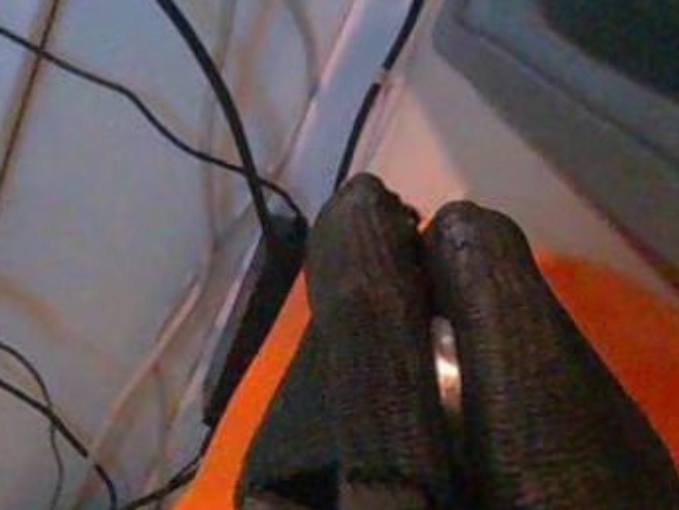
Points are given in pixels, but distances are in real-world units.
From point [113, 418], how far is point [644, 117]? 44.6 centimetres.
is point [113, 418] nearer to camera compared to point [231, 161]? No.
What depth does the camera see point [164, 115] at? 46.5 centimetres.
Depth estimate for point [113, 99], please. 45.8 centimetres.
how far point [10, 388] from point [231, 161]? 21.8 centimetres.
